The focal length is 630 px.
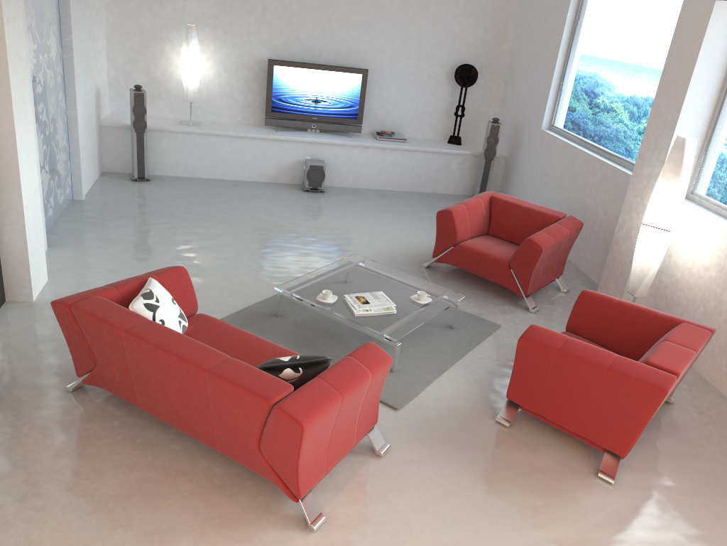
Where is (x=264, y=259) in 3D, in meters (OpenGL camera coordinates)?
(-0.98, 0.14, -6.24)

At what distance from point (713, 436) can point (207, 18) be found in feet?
24.2

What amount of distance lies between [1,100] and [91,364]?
2.03m

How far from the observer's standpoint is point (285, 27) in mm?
8418

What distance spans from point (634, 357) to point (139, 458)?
333 cm

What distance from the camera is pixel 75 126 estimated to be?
6.83 m

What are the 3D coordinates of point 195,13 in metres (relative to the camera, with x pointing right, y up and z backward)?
(-2.18, 3.36, -8.17)

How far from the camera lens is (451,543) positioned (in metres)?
3.22

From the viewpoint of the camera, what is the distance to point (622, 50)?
6593 mm

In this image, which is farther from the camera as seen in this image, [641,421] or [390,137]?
[390,137]

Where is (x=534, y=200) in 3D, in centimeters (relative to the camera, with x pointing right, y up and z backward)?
(221, 94, -813)

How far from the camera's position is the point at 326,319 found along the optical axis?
5.23 m

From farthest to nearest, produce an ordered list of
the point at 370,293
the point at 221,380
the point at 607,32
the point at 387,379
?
the point at 607,32, the point at 370,293, the point at 387,379, the point at 221,380

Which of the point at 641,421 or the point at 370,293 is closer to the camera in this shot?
the point at 641,421

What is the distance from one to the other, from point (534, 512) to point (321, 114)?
6.51 meters

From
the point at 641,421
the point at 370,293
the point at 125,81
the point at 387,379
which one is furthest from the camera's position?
the point at 125,81

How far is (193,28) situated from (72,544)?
6654 mm

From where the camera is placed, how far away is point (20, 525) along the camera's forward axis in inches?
119

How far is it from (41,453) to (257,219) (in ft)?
13.6

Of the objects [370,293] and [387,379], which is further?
[370,293]

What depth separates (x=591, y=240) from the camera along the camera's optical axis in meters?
6.79

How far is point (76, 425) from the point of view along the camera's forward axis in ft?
12.2

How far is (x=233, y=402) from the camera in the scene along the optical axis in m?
3.07
